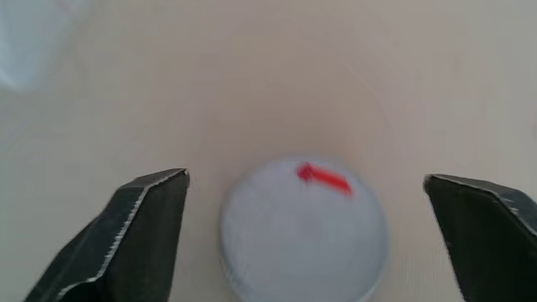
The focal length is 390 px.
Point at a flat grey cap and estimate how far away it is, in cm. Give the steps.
Pixel: (304, 240)
Edges: (219, 242), (386, 242)
Size in pixels = 386 - 219 = 167 px
Physical size ≈ 5.0 cm
Depth = focal length × physical size / size in pixels = 390 × 5.0 / 167 = 11.7 cm
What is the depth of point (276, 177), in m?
0.13
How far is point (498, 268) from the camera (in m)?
0.07
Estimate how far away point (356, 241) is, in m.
0.12
